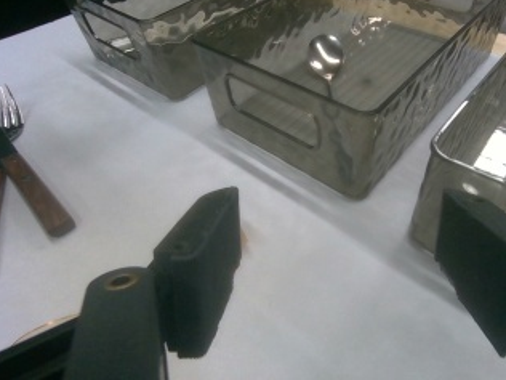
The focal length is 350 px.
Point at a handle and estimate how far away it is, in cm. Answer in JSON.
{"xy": [53, 217], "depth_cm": 23.1}
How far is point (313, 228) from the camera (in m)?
0.229
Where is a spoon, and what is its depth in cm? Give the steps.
Position in the image: (325, 50)
Edge pixels: (311, 65), (340, 65)
Apparent span = 340 - 311 = 29 px
Physical span ≈ 2.8 cm
Distance from the camera = focal length × physical span / apparent span = 350 × 2.8 / 29 = 33.8 cm
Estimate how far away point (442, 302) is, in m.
0.194
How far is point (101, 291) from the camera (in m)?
0.062
